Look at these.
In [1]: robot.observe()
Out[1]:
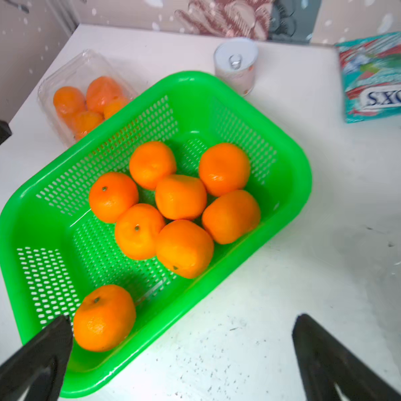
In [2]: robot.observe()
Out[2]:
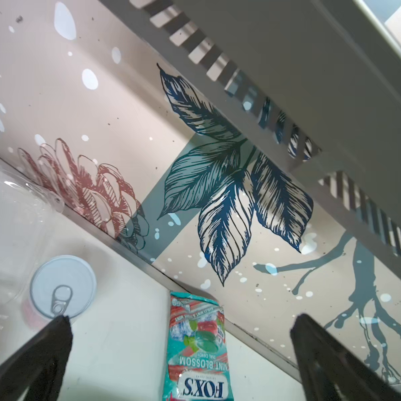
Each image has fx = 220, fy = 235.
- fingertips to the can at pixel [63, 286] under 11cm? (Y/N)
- N
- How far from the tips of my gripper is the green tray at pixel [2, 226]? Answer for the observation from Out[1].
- 33.3cm
